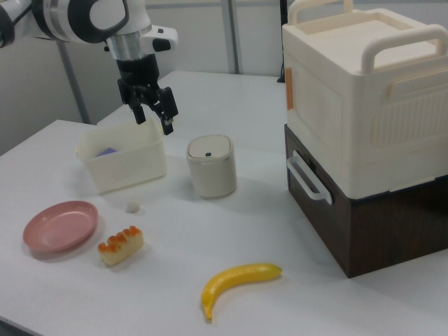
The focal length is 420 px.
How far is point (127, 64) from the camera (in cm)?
80.0
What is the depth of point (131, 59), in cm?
79.6
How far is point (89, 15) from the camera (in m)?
0.66
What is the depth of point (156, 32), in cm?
78.2
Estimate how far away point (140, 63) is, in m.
0.80
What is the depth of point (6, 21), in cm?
67.7
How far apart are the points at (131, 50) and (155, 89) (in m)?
0.09
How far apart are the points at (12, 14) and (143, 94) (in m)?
0.26
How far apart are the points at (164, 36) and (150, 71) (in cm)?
7.4
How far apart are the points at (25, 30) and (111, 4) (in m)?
0.16
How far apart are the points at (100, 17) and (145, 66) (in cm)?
14.5
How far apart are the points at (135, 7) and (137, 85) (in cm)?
14.5
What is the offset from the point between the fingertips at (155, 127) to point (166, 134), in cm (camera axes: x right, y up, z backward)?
3.0, -1.6, 3.6
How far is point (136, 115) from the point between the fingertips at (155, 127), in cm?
5.1
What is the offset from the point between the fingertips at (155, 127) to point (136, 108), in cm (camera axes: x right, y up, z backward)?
-4.0, 4.1, -0.5
